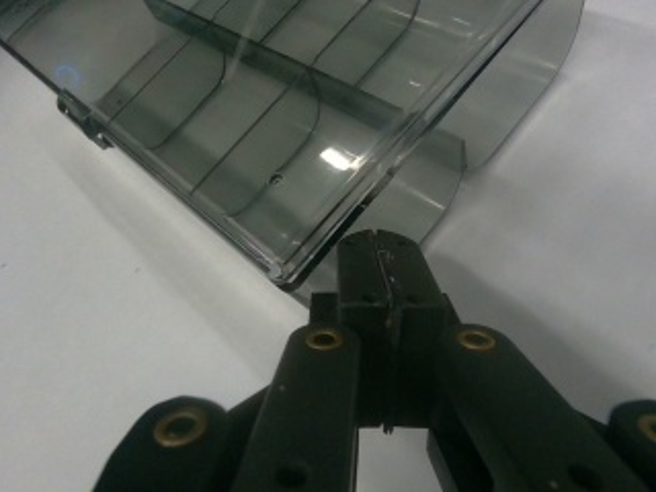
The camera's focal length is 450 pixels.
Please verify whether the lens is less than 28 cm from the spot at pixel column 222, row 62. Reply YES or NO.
YES.
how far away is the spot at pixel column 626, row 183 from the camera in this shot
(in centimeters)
12.7 cm.
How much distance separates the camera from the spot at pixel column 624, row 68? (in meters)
0.142 m.
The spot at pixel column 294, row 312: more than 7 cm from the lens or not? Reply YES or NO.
YES.
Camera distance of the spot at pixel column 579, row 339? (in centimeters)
11.4 cm.
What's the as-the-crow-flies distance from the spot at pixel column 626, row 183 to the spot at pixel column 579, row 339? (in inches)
1.9 in.
